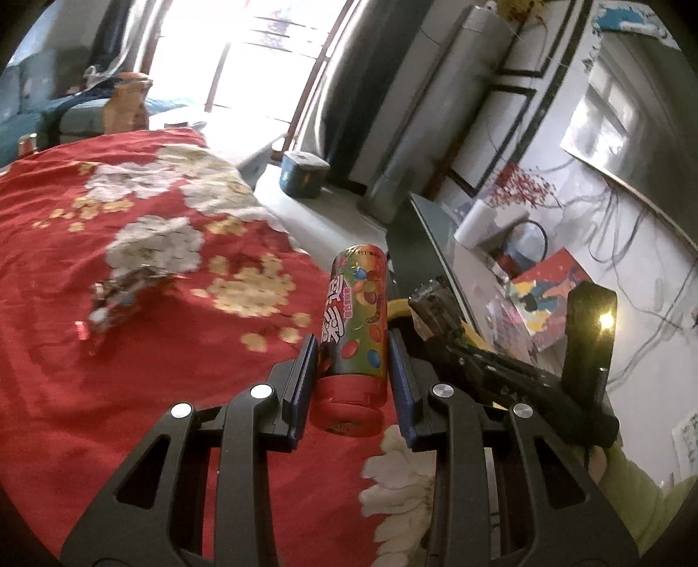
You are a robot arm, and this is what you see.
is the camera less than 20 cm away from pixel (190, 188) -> no
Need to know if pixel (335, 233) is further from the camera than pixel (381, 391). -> yes
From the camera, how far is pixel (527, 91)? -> Approximately 99.9 cm.
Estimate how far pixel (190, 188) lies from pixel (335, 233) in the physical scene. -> Roughly 125.5 cm in a straight line.
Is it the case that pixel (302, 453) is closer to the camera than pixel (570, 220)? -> yes
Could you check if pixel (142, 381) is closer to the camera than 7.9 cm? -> no
